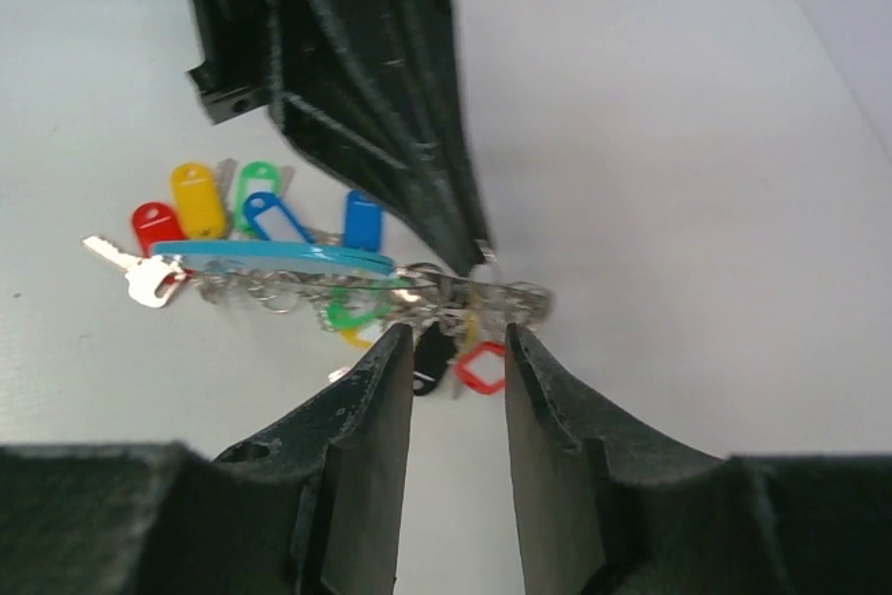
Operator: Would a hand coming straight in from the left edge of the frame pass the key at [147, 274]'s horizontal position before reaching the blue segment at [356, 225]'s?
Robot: yes
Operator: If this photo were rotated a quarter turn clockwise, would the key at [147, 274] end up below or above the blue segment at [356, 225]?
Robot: above
